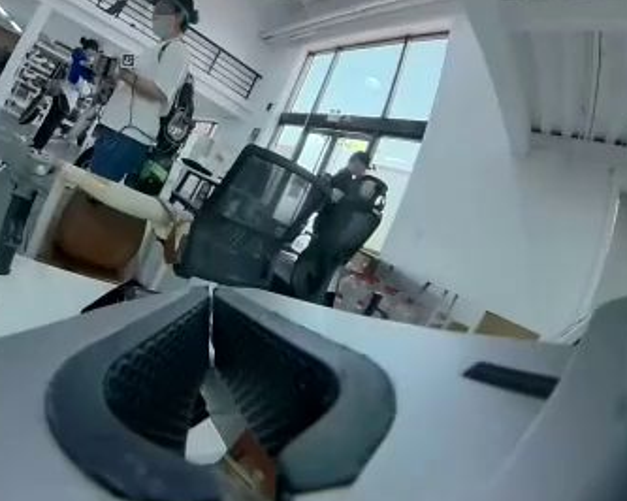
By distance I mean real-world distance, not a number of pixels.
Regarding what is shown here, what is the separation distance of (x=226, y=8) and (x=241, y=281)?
6.263 metres

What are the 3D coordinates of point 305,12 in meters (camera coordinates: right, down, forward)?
(0.216, -5.089, 4.916)

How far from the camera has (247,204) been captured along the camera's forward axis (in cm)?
113.7

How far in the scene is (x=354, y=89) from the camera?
190.69 inches

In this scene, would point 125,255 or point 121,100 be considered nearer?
point 125,255

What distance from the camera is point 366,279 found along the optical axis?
354.1 centimetres

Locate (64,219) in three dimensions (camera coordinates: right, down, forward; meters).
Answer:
(-0.635, -0.036, 0.562)

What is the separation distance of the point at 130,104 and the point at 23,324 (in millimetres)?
970

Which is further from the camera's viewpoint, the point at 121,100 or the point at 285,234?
the point at 285,234

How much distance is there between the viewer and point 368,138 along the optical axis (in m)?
4.609

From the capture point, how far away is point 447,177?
11.728 ft

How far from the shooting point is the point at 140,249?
77.0 cm

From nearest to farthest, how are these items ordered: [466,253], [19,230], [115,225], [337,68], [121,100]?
[19,230]
[115,225]
[121,100]
[466,253]
[337,68]

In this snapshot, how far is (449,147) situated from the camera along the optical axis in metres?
3.589

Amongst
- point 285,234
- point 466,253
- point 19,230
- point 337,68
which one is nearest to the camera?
point 19,230

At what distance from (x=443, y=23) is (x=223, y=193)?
4.973m

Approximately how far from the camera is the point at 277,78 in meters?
5.639

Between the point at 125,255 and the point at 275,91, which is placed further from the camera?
the point at 275,91

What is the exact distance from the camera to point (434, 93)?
3.981 metres

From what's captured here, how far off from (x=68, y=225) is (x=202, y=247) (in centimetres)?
56.4

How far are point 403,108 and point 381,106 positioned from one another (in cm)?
41.5

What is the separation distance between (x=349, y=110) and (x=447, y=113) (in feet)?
6.051

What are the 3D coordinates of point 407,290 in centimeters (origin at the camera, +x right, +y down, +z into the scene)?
(103.0, 46.1, 338.1)
